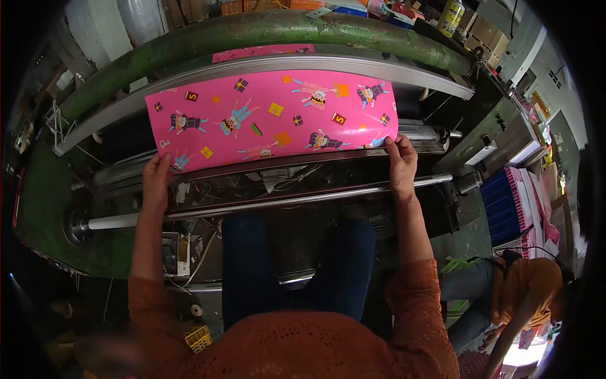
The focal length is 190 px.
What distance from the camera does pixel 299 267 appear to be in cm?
92.7

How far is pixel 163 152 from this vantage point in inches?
12.09

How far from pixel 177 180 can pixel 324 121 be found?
1.221 ft

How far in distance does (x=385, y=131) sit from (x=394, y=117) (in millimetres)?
34

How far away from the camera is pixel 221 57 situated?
660 mm

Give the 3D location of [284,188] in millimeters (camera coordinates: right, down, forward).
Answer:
(-68, -22, 1043)

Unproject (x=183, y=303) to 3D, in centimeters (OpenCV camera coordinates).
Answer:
(-66.5, 64.2, 85.0)

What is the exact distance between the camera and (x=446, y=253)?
1147 mm

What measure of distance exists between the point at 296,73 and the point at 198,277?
105.3 centimetres

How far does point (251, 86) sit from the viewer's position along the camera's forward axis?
27.7 cm

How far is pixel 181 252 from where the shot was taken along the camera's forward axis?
0.849 m

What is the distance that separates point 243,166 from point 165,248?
2.374ft

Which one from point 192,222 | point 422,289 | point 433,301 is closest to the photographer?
point 433,301

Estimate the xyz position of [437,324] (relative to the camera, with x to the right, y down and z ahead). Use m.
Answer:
(0.210, 0.196, 0.180)

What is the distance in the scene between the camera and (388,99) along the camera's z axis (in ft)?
1.012

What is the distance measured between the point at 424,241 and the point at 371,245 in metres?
0.226

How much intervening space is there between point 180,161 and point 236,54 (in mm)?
652

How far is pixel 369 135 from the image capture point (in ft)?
1.082

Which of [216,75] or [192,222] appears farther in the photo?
[192,222]

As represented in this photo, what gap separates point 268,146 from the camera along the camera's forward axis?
33.0 centimetres

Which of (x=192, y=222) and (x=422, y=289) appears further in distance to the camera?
(x=192, y=222)

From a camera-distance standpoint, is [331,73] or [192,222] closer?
[331,73]

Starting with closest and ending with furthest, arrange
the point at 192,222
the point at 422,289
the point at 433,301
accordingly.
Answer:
the point at 433,301, the point at 422,289, the point at 192,222
